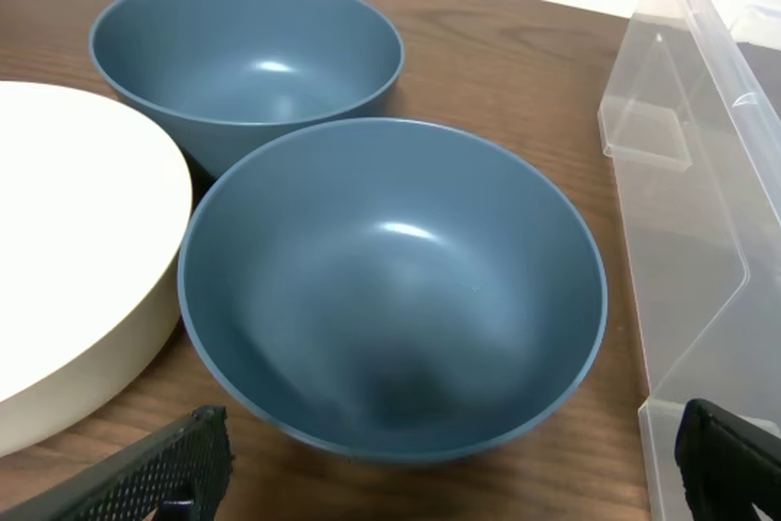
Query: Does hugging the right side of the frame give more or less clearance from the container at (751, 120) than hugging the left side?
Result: Less
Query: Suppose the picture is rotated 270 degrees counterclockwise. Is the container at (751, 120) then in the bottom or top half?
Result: Bottom
